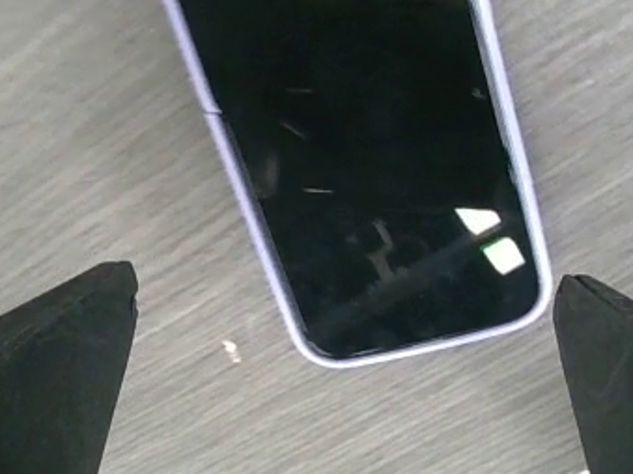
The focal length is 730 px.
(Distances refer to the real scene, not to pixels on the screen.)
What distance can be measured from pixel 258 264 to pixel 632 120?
0.365ft

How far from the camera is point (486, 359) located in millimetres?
221

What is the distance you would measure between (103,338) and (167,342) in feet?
0.308

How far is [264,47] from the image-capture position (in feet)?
0.594

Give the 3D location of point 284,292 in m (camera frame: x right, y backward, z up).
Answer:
(-0.009, -0.208, -0.015)

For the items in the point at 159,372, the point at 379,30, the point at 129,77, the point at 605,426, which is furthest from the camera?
the point at 159,372

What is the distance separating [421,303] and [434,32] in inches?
2.94

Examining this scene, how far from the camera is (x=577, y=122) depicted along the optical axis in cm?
19.0

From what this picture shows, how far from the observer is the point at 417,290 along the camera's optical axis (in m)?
0.204

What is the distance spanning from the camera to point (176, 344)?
9.05 inches

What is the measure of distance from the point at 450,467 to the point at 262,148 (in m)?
0.123

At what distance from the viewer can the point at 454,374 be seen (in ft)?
0.737

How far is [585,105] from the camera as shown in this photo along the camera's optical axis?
0.188 metres

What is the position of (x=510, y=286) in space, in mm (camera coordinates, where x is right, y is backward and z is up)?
(54, -201, -14)

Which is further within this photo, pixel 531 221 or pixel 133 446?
pixel 133 446

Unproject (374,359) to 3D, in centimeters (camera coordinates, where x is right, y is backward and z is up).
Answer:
(1.7, -21.3, -3.5)

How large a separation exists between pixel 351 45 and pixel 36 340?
0.346 feet

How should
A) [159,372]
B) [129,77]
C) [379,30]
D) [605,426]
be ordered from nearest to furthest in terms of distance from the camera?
[605,426], [379,30], [129,77], [159,372]

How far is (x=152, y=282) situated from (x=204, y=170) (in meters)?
0.040

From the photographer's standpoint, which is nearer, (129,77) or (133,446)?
(129,77)

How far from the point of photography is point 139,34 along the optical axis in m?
0.193

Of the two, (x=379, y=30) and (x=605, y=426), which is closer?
(x=605, y=426)

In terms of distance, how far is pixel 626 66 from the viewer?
18.3cm
